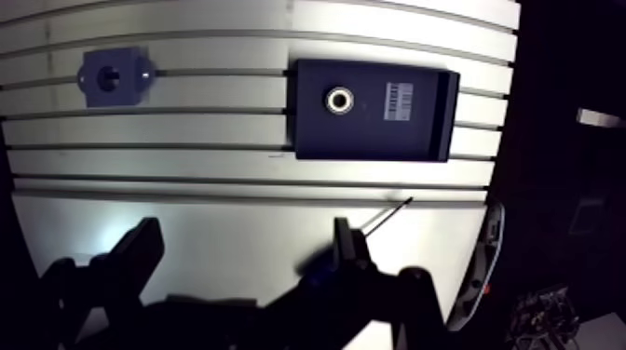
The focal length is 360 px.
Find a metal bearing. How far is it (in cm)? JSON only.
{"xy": [340, 98], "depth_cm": 44.2}
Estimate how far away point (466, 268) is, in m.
0.572
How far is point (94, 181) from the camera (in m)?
0.469
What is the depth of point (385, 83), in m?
0.440
